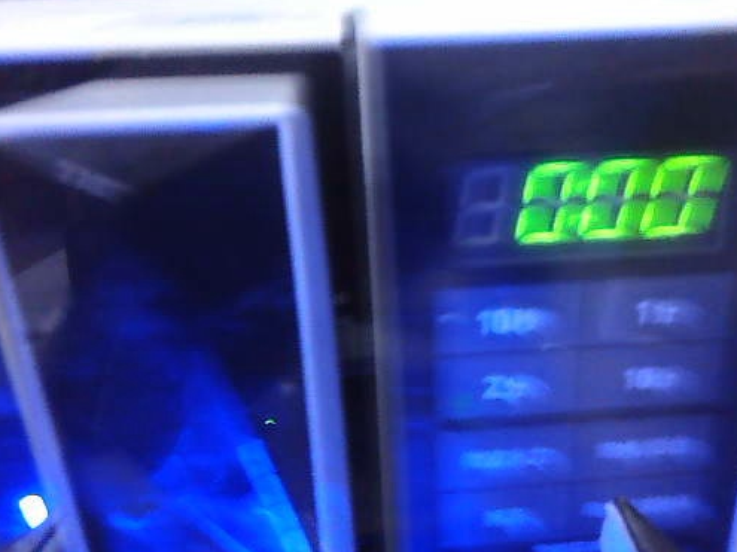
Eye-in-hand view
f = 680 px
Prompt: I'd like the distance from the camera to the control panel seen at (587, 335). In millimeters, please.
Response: It's about 124 mm away.

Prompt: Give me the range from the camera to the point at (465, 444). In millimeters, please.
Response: Its depth is about 134 mm.

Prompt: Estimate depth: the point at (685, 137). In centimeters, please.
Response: Close to 11.0 cm.

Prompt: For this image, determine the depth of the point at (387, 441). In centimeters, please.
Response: Its depth is about 13.2 cm.

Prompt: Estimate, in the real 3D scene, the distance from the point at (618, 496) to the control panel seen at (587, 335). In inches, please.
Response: About 1.5 in apart.

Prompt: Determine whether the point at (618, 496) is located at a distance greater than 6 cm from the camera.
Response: Yes

